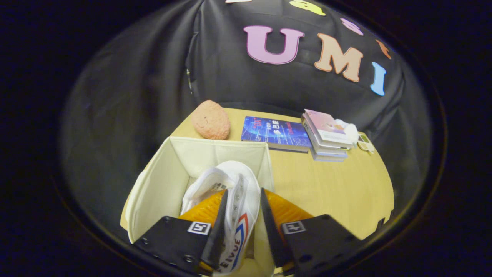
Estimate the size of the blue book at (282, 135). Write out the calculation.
Real size ≈ 27.0 cm
Opposite edges: (242, 129), (309, 139)
Size in pixels = √((309 - 242)² + (139 - 129)²) = 68 px
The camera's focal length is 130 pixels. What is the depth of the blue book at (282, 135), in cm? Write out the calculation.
Distance from the camera = focal length × real size / size in pixels = 130 × 27.0 / 68 = 51.6 cm
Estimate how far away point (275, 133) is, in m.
0.478
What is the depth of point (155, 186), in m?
0.173
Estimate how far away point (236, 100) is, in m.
0.756
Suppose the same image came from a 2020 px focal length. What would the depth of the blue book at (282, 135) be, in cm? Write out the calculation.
Distance from the camera = focal length × real size / size in pixels = 2020 × 27.0 / 68 = 802.1 cm
